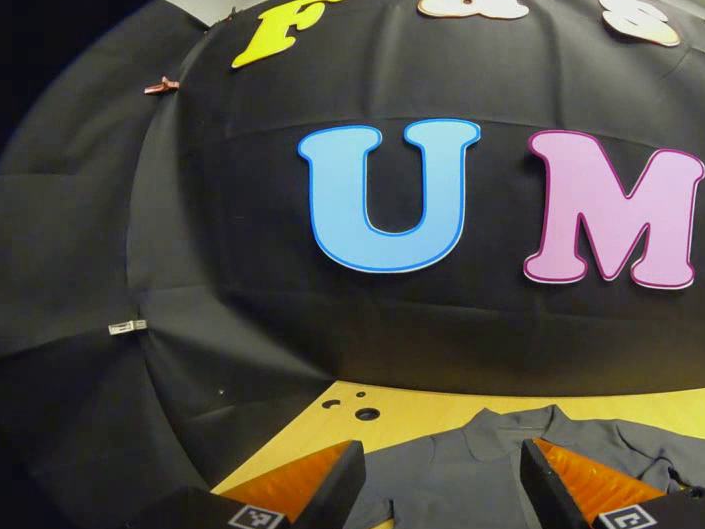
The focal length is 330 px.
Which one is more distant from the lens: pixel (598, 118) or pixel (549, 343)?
Pixel (549, 343)
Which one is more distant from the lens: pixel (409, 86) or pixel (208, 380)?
Pixel (208, 380)
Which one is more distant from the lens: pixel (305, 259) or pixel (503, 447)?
Pixel (305, 259)
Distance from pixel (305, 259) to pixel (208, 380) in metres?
0.443 m
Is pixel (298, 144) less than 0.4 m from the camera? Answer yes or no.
No
